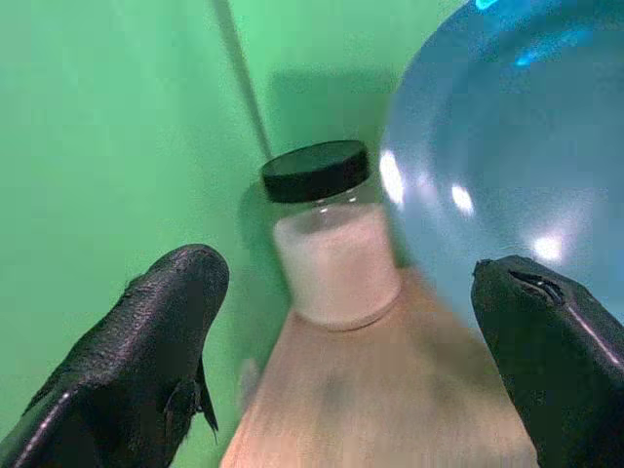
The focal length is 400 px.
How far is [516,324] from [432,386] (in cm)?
23.6

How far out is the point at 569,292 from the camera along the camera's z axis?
7.2 centimetres

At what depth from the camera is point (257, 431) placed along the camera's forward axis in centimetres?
29.5

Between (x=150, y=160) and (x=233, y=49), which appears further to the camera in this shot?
(x=233, y=49)

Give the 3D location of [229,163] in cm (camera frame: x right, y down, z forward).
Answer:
(-8.0, -6.5, 36.9)

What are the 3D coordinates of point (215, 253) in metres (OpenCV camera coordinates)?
(-0.024, 0.005, 0.098)

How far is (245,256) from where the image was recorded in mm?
364

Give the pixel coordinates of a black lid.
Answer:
(316, 175)

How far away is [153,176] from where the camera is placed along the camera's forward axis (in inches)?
10.89

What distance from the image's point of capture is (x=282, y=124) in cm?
42.3

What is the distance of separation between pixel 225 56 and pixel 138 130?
16.4cm

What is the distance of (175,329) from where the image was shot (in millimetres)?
72

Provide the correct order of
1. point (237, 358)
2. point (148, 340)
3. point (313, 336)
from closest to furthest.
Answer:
1. point (148, 340)
2. point (237, 358)
3. point (313, 336)

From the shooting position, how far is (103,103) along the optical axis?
0.810 ft

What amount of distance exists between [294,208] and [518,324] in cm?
28.0

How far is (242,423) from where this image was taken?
0.999 ft

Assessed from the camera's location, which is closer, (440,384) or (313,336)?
(440,384)
